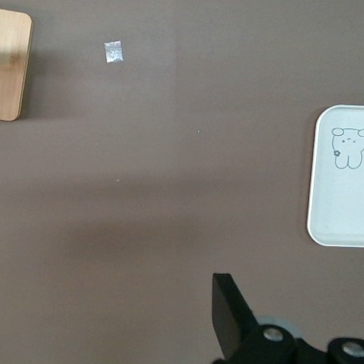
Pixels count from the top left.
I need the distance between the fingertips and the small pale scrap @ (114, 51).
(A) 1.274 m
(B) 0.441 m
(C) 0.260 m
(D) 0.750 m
B
